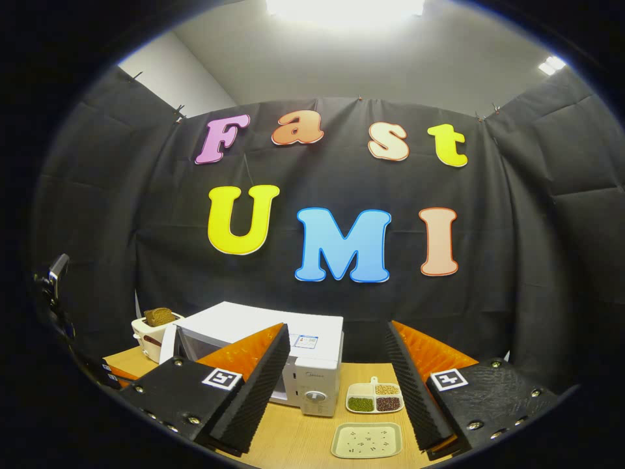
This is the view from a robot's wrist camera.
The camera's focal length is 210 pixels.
The distance from the camera to the point at (277, 204) is seventy-eight centimetres.
Seen from the camera, the point at (336, 264) lies at a depth of seventy-three centimetres.
The point at (447, 182) sits sixty-nine centimetres from the camera.
The depth of the point at (348, 356) is sixty-eight centimetres.
The distance from the camera to the point at (261, 256) is seventy-seven centimetres.
The estimated depth of the point at (443, 147) from the camera is seventy centimetres.
The point at (208, 236) lies at roughly eighty centimetres from the camera.
